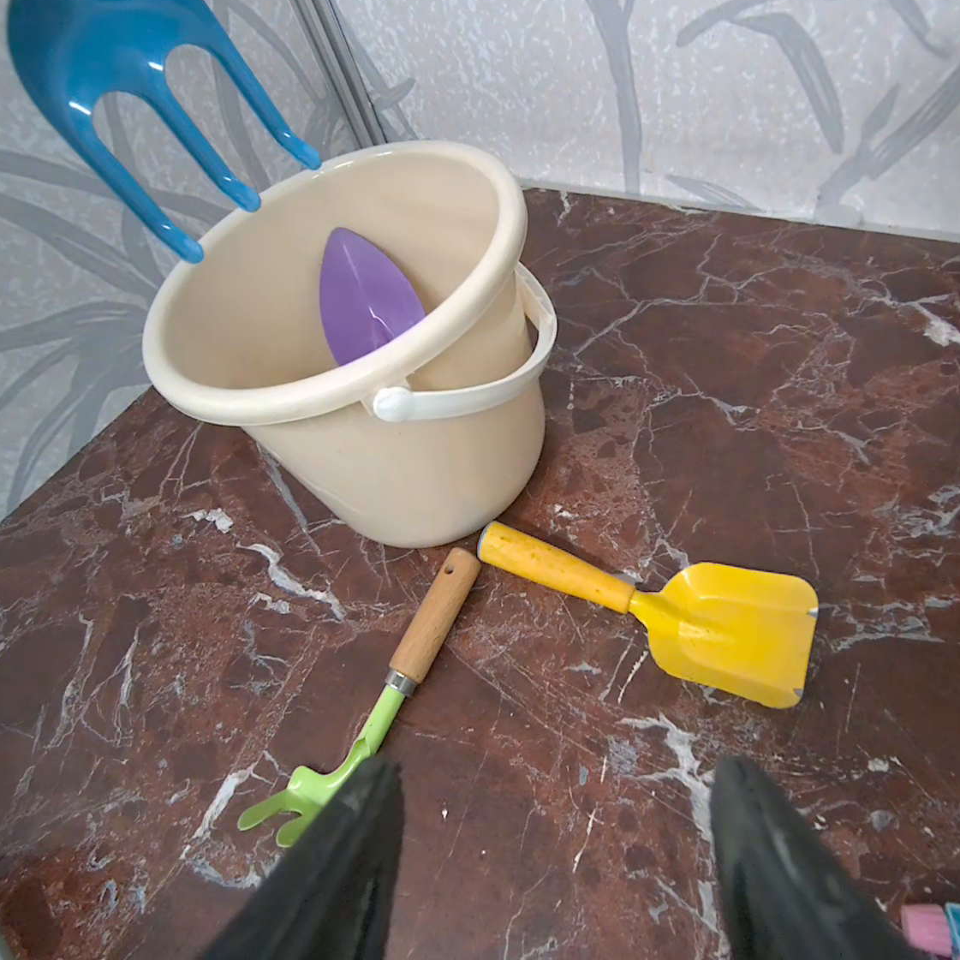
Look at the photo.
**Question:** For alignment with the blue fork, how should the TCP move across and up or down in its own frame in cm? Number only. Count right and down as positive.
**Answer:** (-17.0, -12.8)

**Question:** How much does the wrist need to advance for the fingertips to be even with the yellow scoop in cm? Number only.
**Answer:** 18.4

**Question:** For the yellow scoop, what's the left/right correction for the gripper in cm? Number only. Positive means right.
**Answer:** +9.5

